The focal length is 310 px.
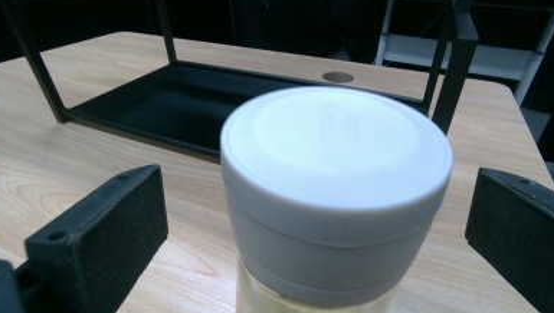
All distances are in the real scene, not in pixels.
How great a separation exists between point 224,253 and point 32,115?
0.268 m

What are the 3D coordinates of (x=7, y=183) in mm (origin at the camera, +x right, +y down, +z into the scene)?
(-193, 19, 230)

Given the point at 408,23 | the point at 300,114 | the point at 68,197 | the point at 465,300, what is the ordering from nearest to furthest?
the point at 300,114 → the point at 465,300 → the point at 68,197 → the point at 408,23

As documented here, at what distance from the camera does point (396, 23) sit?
1449mm

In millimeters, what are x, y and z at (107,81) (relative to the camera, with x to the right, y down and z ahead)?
(-211, -94, 393)

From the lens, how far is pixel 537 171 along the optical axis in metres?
0.248

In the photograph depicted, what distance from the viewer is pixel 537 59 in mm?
1280

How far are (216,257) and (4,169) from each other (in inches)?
7.40

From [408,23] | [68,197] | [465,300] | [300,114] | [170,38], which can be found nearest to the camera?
[300,114]

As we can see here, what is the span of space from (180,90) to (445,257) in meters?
0.302

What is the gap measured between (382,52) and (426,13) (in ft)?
0.820

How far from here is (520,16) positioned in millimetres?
1257

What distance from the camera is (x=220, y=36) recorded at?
4.705ft

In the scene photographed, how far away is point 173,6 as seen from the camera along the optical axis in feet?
4.542

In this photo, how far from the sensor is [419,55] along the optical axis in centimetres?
145.0

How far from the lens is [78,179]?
0.766 ft

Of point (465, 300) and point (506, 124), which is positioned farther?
point (506, 124)

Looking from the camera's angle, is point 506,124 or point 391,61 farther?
point 391,61

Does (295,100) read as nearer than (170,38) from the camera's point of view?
Yes

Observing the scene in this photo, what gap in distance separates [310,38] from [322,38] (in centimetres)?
7.9

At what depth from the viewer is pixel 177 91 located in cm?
35.1

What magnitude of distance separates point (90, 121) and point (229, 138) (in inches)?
10.97

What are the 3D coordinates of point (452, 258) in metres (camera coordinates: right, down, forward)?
(0.105, 0.061, 0.183)
